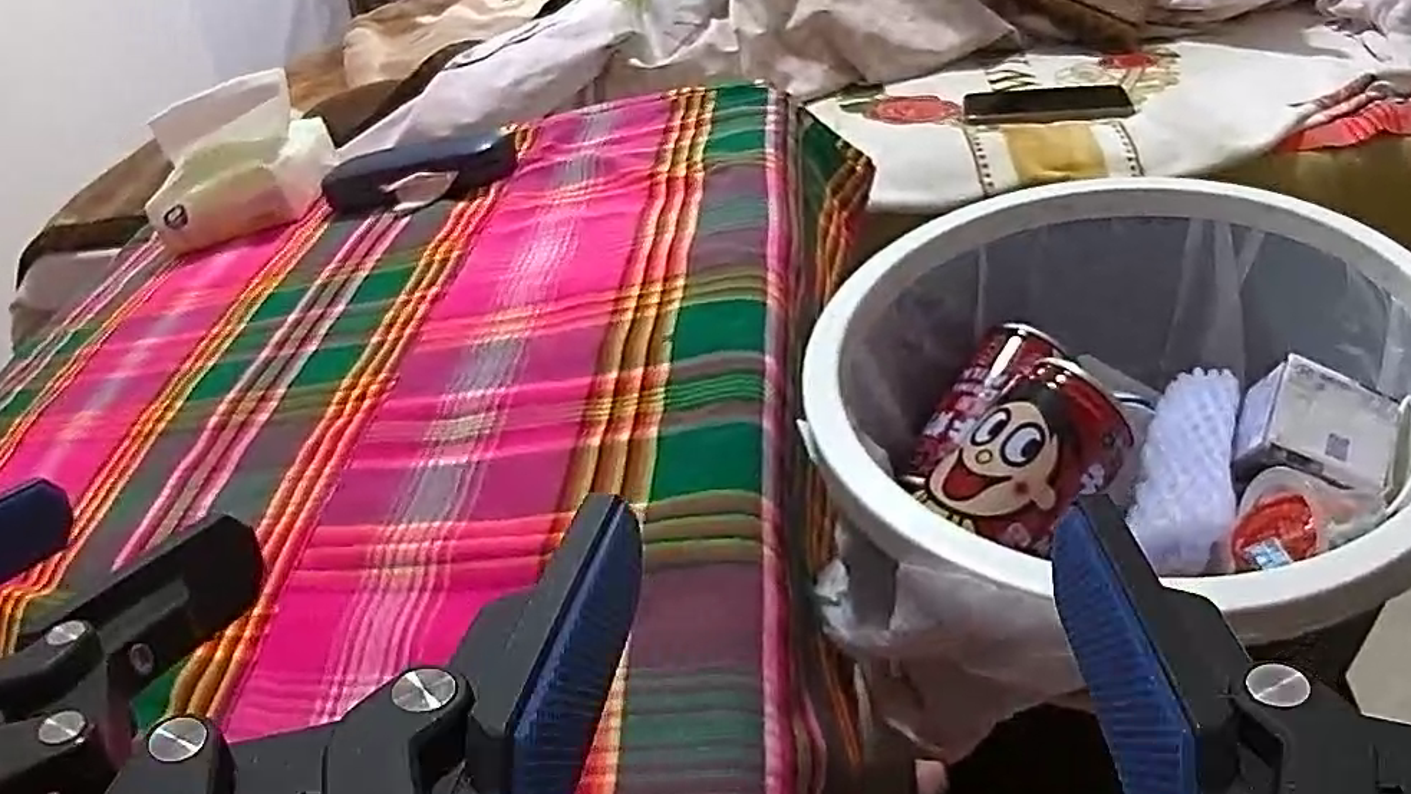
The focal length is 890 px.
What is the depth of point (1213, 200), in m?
0.36
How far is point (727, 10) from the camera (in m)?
0.89
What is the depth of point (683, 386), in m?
0.31
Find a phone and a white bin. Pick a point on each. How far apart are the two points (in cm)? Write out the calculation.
Phone: pixel (1085, 98), depth ≈ 80.6 cm
White bin: pixel (1157, 280), depth ≈ 38.7 cm
Gap across the image ≈ 20.3 cm
Depth gap = 80.6 − 38.7 = 41.9 cm
Total distance = √(gap across the image² + depth gap²) = √(20.3² + 41.9²) = 46.6 cm
